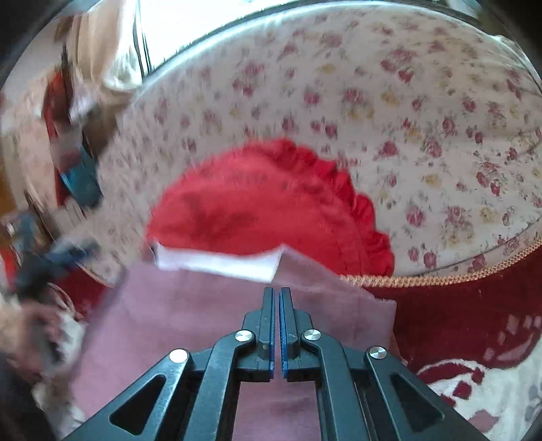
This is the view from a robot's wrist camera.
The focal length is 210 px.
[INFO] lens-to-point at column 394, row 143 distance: 9.6 inches
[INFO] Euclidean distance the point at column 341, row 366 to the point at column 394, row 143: 11.9 inches
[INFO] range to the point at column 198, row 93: 13.0 inches
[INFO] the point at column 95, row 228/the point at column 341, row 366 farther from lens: the point at column 95, row 228
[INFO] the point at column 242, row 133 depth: 12.7 inches
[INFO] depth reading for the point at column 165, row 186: 16.4 inches
